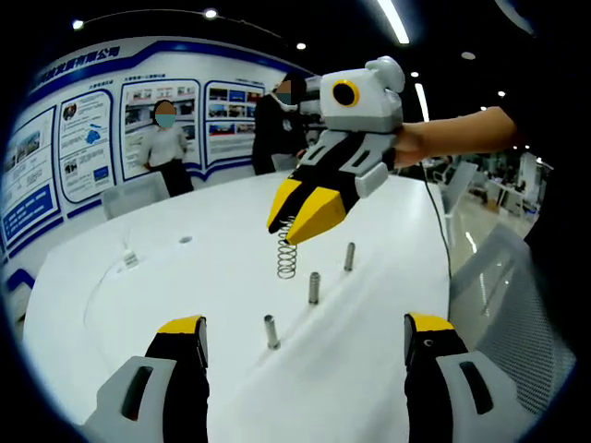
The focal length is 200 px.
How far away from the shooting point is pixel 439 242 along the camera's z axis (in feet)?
1.485

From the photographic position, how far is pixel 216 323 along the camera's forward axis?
24.1 centimetres

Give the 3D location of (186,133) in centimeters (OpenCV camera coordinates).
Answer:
(-126.6, -102.4, 170.1)

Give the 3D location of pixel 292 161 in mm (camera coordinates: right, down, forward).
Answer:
(-75, -535, 1536)

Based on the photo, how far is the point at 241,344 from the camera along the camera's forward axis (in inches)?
8.41

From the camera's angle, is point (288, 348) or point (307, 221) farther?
point (288, 348)

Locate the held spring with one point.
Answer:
(287,249)

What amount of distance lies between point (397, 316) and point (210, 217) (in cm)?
60.1

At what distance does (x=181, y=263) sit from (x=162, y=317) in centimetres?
15.5

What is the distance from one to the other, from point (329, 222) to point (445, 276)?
1.165 ft

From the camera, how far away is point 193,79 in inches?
57.86

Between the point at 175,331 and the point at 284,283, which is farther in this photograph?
the point at 284,283

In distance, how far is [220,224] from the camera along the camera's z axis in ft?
1.826

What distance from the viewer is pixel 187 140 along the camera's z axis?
5.744ft

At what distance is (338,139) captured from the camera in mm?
181

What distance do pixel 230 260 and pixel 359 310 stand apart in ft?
0.893

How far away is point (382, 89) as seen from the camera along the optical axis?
0.128 metres

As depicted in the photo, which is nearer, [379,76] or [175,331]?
[175,331]
